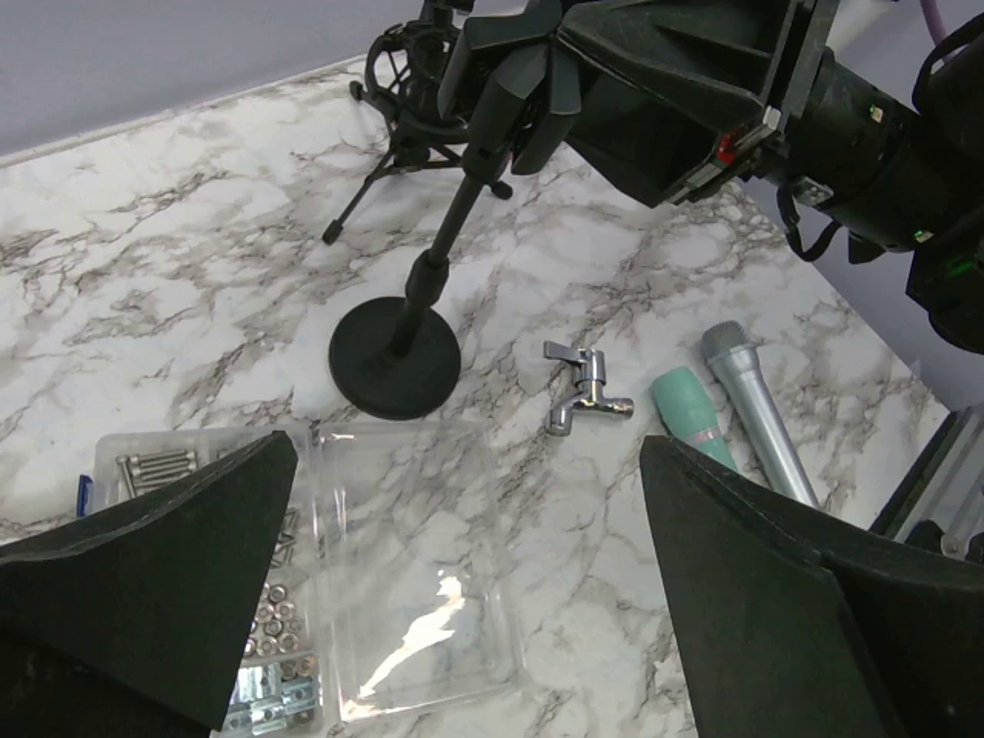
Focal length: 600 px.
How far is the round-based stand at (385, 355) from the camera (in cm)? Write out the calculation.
True size ~ 10.8 cm
Edges: (332, 335), (456, 383)
Size in the image = sqrt((456 - 332)**2 + (383 - 335)**2) = 133 px
Depth = focal length * true size / size in the image = 600 * 10.8 / 133 = 48.7 cm
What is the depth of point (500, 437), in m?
0.511
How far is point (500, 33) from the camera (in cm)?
23.0
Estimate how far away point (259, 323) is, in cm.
48.9
